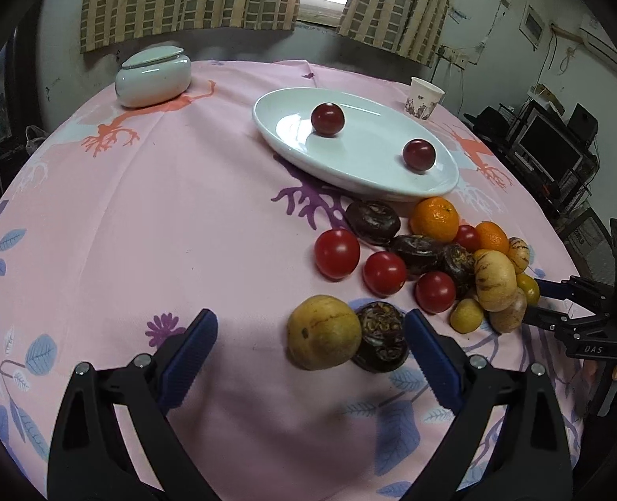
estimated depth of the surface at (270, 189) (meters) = 0.20
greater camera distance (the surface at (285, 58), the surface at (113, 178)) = surface at (285, 58)
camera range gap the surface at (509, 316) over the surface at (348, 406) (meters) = 0.03
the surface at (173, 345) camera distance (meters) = 0.08
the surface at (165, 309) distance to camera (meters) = 0.12
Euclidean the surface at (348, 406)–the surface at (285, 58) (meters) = 1.12
